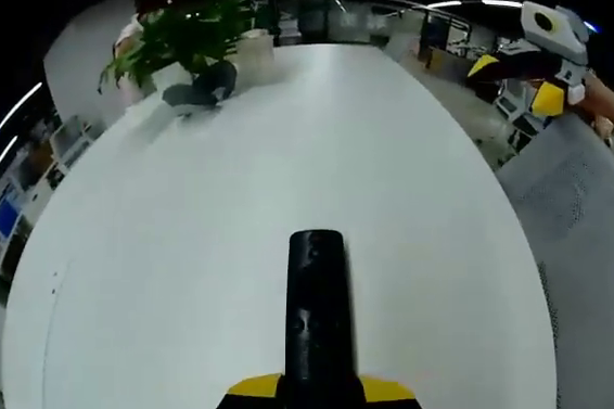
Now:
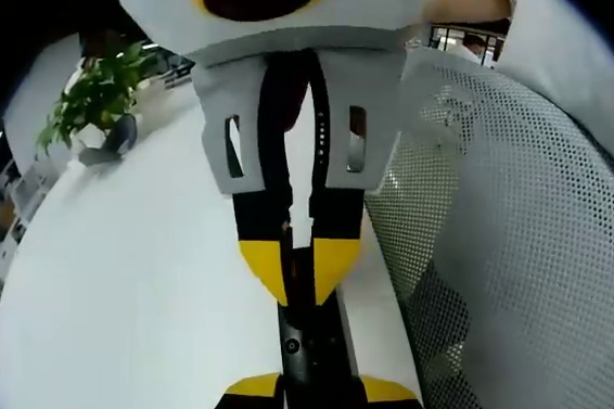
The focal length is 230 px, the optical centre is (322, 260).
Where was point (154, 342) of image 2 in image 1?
[361, 335]
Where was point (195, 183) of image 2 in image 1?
[359, 153]
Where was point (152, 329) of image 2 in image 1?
[355, 319]
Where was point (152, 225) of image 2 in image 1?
[314, 186]
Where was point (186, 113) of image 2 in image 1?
[287, 75]
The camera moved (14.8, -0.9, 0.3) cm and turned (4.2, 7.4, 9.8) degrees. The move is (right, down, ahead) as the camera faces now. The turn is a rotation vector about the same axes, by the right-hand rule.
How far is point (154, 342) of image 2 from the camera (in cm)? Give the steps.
Match in image 1: (361, 335)
Lens distortion: too large to triangulate
Depth ~ 13.7 cm
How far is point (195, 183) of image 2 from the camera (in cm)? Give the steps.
Match in image 1: (359, 153)
Lens distortion: too large to triangulate
Depth ~ 24.2 cm
